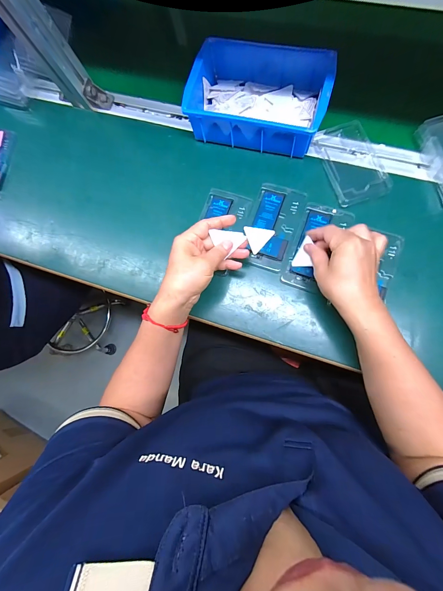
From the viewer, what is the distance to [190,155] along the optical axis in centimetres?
45.1

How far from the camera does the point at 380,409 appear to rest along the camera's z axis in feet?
1.093

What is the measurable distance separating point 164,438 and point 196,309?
20.0cm

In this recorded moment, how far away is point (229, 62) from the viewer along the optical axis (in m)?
0.428

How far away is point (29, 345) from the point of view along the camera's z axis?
65.7cm

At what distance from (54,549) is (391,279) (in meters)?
0.438

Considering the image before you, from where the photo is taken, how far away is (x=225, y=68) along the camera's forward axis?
1.427 feet

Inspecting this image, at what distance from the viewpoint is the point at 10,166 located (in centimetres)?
48.5

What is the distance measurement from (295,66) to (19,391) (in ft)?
4.801

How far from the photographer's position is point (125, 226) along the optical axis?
0.452m

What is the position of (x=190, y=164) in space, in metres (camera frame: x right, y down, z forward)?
(-0.052, -0.217, 0.448)

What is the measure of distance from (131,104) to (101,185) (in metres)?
0.158

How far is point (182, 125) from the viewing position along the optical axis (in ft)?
1.528

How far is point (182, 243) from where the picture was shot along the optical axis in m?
0.335

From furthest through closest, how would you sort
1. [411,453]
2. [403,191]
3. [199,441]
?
[403,191], [411,453], [199,441]

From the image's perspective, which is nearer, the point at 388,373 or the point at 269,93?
the point at 388,373

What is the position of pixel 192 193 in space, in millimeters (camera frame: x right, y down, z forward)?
(-47, -166, 438)

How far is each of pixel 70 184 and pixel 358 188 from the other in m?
0.476

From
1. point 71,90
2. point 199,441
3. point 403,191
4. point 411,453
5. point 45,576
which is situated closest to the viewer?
point 45,576

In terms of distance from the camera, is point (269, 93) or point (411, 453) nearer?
point (411, 453)

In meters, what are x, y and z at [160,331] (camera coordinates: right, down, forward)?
(-0.079, 0.046, 0.347)

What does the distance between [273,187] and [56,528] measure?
0.438m
